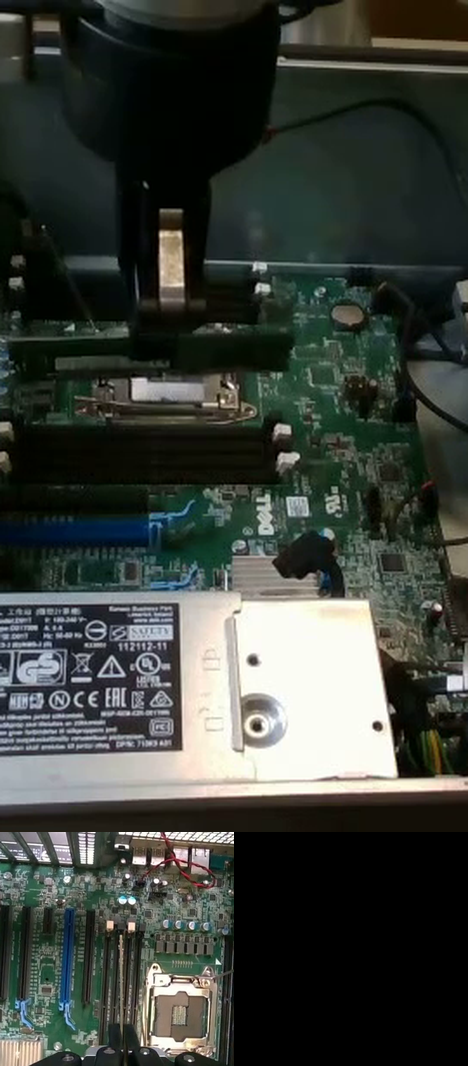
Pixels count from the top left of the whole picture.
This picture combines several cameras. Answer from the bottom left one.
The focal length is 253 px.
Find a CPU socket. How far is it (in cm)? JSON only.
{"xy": [180, 1011], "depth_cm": 25.5}
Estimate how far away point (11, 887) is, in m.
0.248
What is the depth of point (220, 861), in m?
0.254
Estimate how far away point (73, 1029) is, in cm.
23.3
